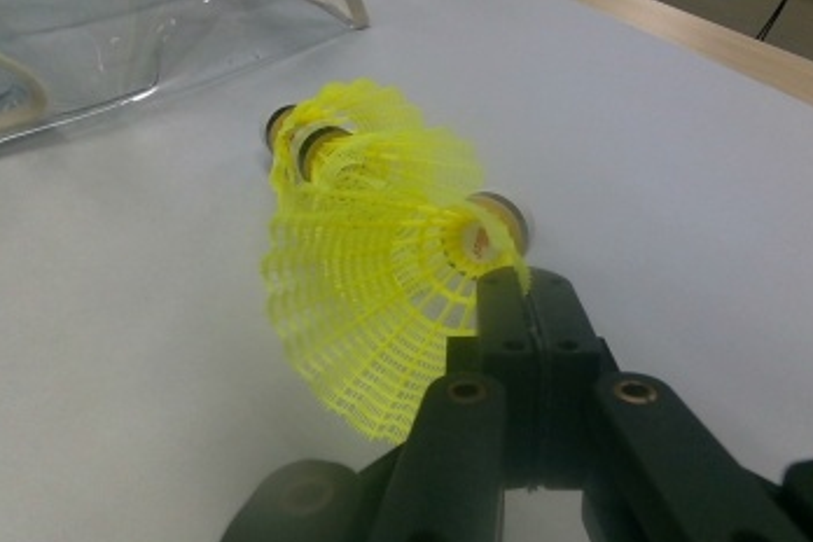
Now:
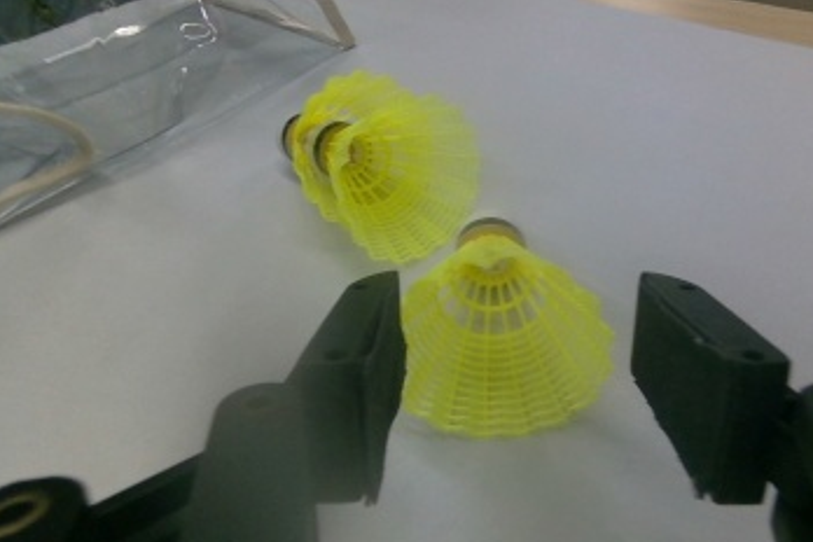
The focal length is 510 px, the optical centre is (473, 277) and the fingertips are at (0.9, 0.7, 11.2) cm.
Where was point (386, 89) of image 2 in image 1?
[391, 102]
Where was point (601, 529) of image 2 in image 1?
out of view
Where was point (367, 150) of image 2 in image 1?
[359, 167]
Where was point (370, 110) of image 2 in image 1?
[369, 118]
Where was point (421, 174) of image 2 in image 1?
[413, 197]
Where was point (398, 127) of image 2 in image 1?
[398, 148]
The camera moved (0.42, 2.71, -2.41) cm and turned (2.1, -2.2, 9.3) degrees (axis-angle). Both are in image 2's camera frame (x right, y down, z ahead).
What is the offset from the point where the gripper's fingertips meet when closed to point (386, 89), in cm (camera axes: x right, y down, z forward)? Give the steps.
Match in image 1: (391, 102)
Lens distortion: small
Corrected for the turn = (391, 102) rotated by (-2.1, 2.2, -9.3) degrees = (387, 137)
Shift in y = 137 - 89 = 48 px
Pixels from centre = 137 - 277 = -140 px
Depth = (focal length * move down - pixels from centre * move ahead) / shift = (510 * 2.71 - (-140) * (-2.41)) / 48 = (1382.1 - 337.4) / 48 = 1044.7 / 48 = 21.8 cm
Right of the camera = (x - centre x) * depth / focal length = (386 - 473) * 21.8 / 510 = -3.7 cm
Down from the camera = (y - centre y) * depth / focal length = (89 - 277) * 21.8 / 510 = -8.0 cm
From the fingertips = (right, down, depth) - fingertips = (-3.7, -8.0, 21.8) - (0.9, 0.7, 11.2) = (-4.6, -8.7, 10.6) cm
Would the fingertips close on that exact spot? no
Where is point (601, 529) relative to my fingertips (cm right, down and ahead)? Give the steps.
Match in image 1: out of view, so can't triangulate
Depth by eye ≈ 13.8 cm
Right of the camera = (x - centre x) * depth / focal length = (601 - 473) * 13.8 / 510 = 3.5 cm
Down from the camera = (y - centre y) * depth / focal length = (529 - 277) * 13.8 / 510 = 6.8 cm
From the fingertips = (right, down, depth) - fingertips = (3.5, 6.8, 13.8) - (0.9, 0.7, 11.2) = (2.6, 6.1, 2.6) cm
Would the fingertips close on that exact spot? no
